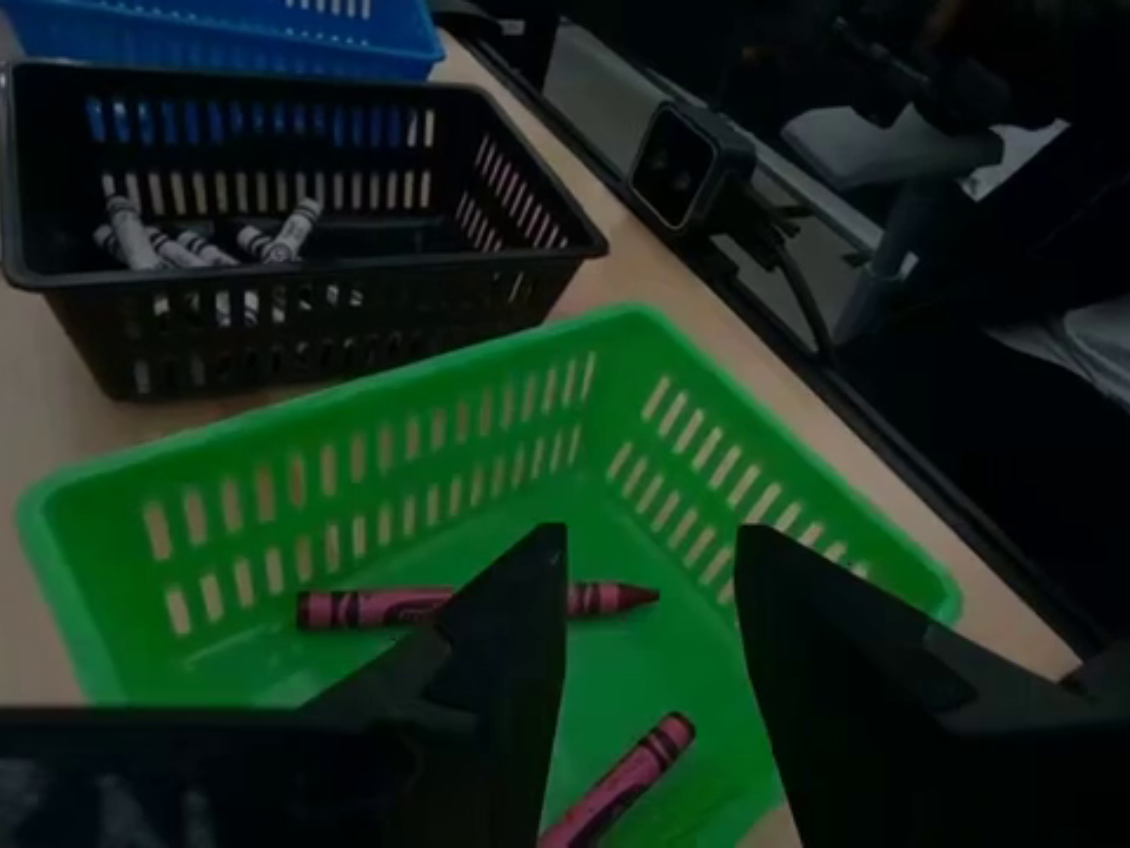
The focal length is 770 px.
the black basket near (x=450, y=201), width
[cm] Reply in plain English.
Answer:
Somewhere near 15.4 cm.
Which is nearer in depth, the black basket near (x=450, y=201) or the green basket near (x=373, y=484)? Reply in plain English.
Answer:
That's the green basket.
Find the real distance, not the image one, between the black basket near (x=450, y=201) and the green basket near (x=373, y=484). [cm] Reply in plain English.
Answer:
About 16.7 cm apart.
